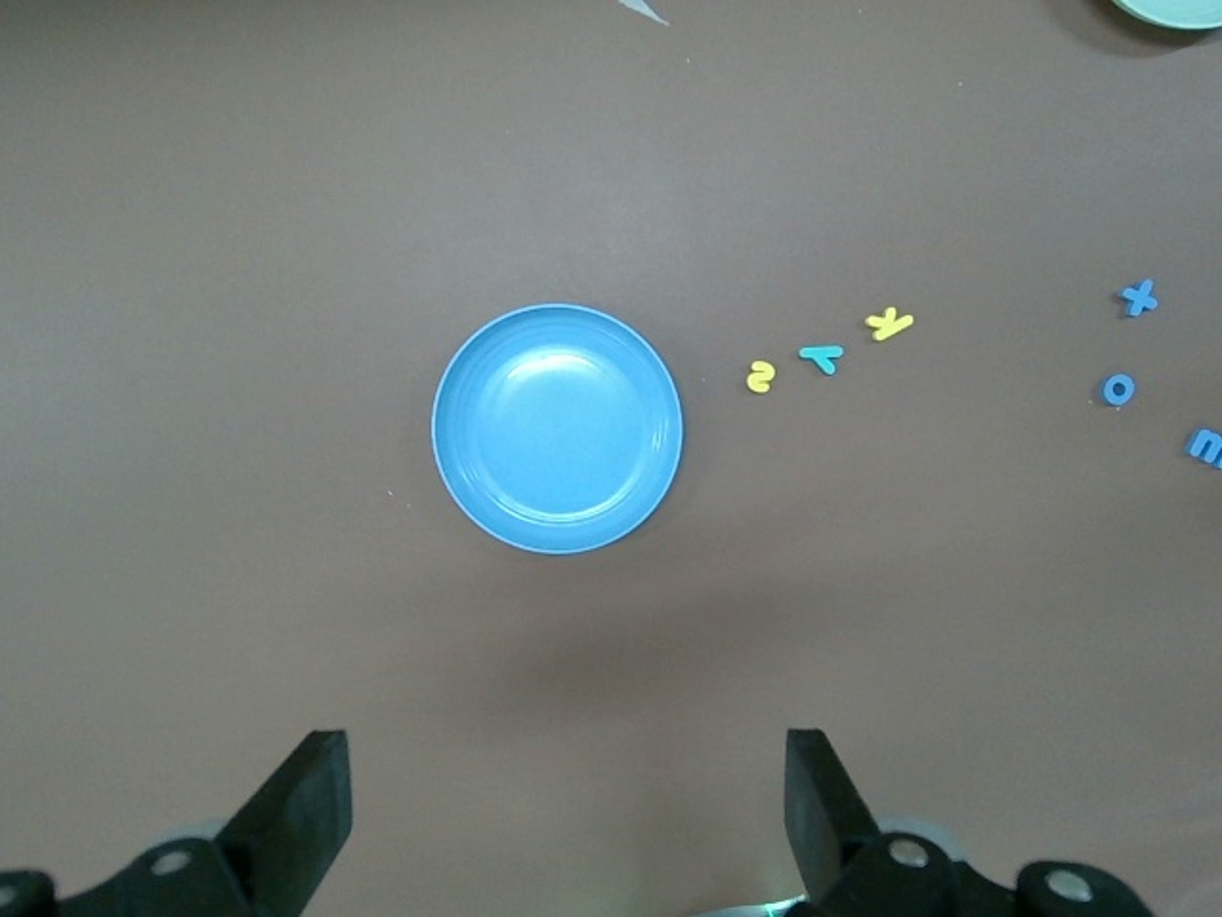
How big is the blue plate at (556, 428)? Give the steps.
Actual size ~ 19.9 cm
Edges: (432, 428), (684, 428)
Size in pixels = 684 - 432 = 252 px
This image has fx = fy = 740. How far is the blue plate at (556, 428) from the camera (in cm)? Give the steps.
Depth = focal length * actual size / size in pixels = 740 * 19.9 / 252 = 58.4 cm
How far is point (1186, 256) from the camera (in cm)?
59.4
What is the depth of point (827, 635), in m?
0.634
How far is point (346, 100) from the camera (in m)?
0.571
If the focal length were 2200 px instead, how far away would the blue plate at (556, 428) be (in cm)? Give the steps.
Depth = focal length * actual size / size in pixels = 2200 * 19.9 / 252 = 173.7 cm
